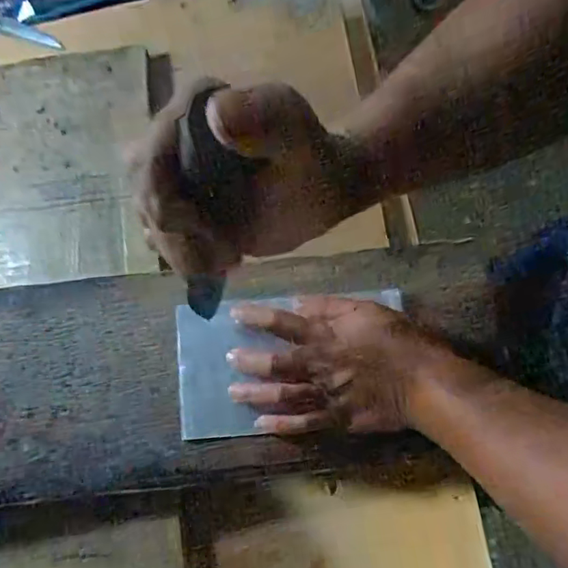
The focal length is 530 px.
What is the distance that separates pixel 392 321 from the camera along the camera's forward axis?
0.408m

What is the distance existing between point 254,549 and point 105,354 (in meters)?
0.205

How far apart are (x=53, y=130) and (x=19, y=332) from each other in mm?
210

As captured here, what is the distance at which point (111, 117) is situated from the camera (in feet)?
1.727

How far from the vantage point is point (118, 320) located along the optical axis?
43.6 cm

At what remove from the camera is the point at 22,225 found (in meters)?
0.499

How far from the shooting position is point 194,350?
0.426 m

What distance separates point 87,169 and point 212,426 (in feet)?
0.888

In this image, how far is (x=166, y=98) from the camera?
0.553m

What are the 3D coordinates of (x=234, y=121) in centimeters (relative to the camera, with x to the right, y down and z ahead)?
(-1.8, -5.4, 19.2)

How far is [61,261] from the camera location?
1.602 feet

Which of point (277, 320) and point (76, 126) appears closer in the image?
point (277, 320)

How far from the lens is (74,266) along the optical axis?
486 mm

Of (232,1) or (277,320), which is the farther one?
(232,1)

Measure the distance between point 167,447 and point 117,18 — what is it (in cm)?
43.3

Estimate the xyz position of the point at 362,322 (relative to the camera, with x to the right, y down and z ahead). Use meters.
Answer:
(0.060, 0.031, 0.412)

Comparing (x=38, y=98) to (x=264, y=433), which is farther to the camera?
(x=38, y=98)

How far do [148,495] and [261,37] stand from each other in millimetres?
456

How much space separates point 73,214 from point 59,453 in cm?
21.8

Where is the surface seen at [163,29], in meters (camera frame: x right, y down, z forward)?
(-0.122, -0.250, 0.572)

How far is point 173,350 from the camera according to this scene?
42.9 centimetres
